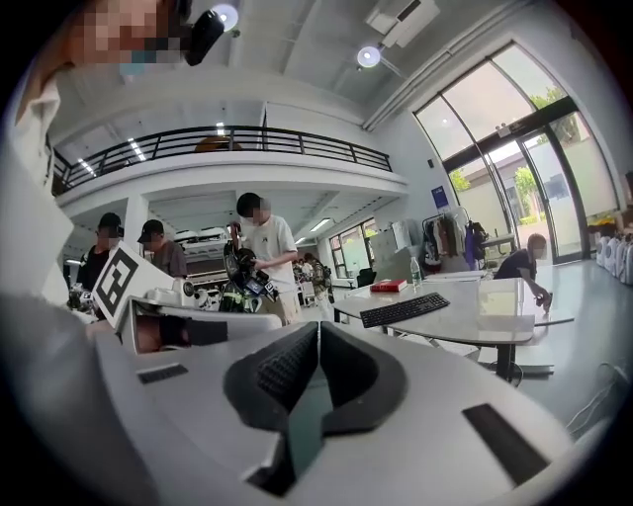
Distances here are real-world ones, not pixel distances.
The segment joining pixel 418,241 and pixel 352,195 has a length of 2.08 metres.
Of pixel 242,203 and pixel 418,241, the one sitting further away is pixel 418,241.
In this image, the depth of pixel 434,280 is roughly 2.33 metres.
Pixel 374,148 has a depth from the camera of 3.70 metres.
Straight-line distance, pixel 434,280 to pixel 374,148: 3.78 metres.
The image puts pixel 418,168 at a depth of 3.04 metres.
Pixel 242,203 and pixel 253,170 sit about 1.11 metres from each other.
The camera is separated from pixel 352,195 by 3.82 metres.
